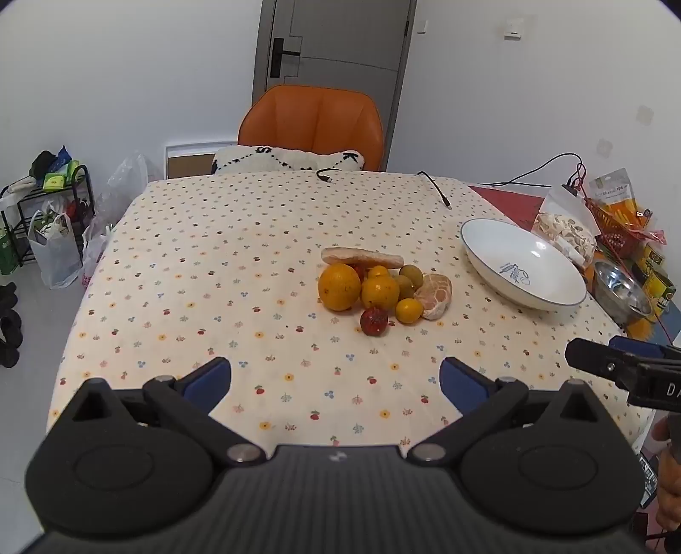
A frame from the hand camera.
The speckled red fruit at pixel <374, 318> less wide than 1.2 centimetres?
No.
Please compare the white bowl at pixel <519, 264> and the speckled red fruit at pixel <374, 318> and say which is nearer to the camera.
The speckled red fruit.
